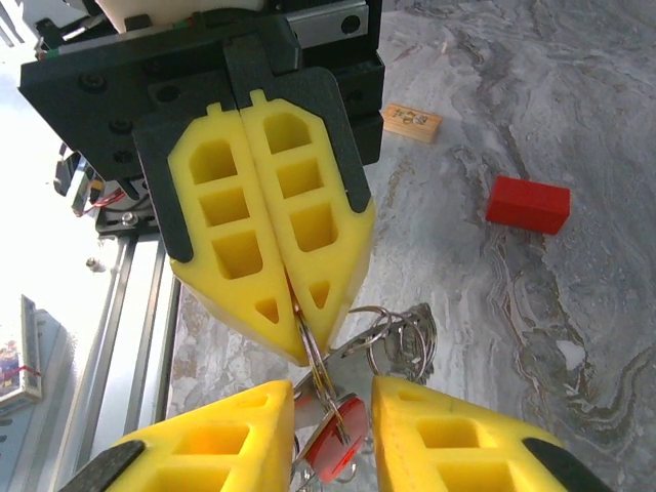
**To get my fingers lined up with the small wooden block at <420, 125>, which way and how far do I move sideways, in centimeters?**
Approximately 9.6 cm right.

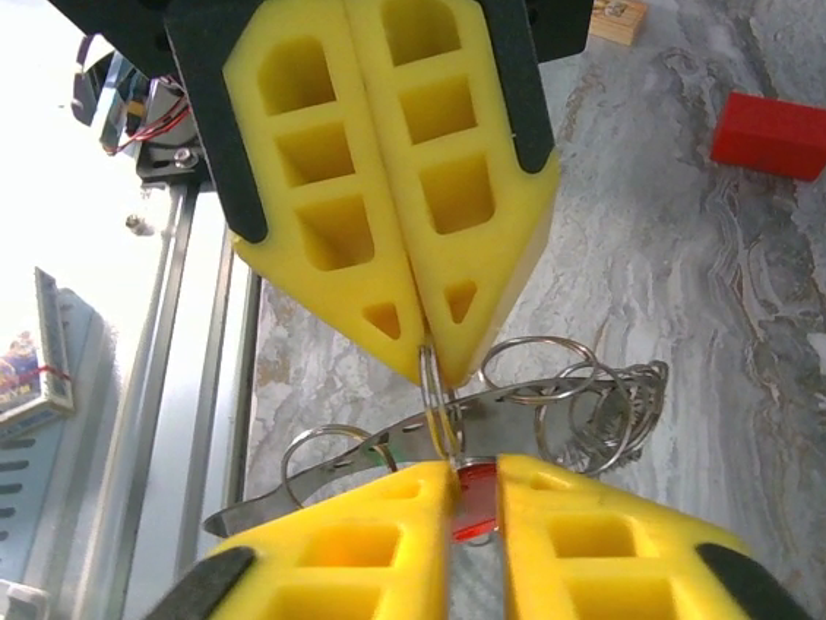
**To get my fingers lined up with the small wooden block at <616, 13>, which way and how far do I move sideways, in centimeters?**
Approximately 10.2 cm right.

